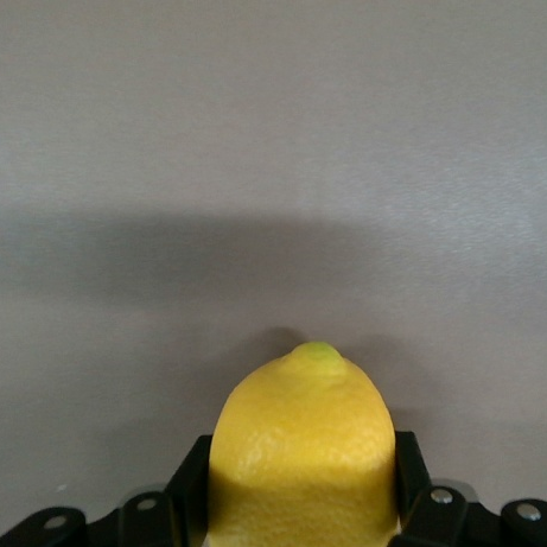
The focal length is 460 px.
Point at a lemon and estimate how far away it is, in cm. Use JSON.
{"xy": [303, 497], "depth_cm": 12.4}
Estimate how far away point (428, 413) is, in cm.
17.3
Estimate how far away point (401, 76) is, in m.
0.160
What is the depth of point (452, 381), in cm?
17.2
